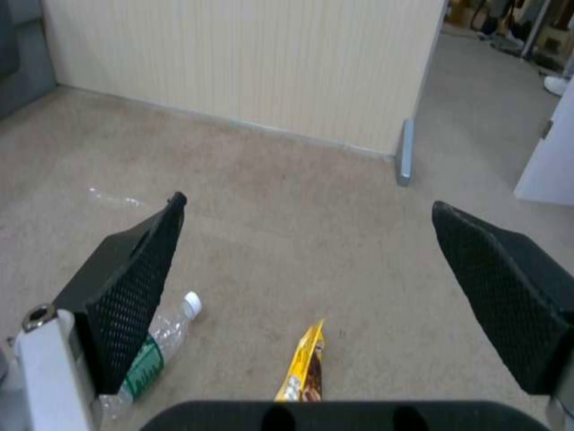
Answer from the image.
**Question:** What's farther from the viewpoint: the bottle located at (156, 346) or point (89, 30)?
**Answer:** point (89, 30)

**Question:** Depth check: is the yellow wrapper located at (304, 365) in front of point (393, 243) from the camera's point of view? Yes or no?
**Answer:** yes

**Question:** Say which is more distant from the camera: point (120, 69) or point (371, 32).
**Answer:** It would be point (120, 69).

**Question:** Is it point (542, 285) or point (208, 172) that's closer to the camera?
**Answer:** It's point (542, 285).

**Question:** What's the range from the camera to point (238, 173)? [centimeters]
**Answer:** Point (238, 173) sits about 82.4cm away.

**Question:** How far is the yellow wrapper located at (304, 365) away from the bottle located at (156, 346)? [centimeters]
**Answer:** It's about 22.2cm.

